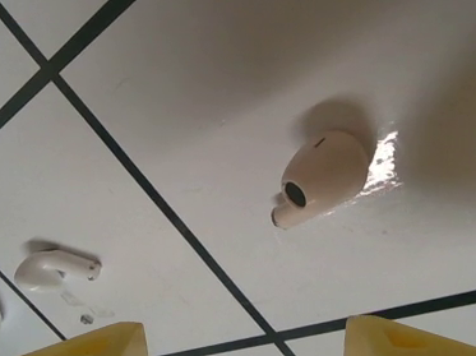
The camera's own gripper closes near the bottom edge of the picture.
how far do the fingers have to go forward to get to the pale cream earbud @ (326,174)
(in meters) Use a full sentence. Counting only the direction the gripper points, the pale cream earbud @ (326,174) is ahead of the jaw tips by 0.018 meters.
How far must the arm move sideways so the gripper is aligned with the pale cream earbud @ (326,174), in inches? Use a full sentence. The TCP must translate sideways to align with the pale cream earbud @ (326,174), by 0.6 inches right.
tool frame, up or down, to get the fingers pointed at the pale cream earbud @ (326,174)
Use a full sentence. For pointing at the pale cream earbud @ (326,174), the required vertical shift in gripper coordinates is up.
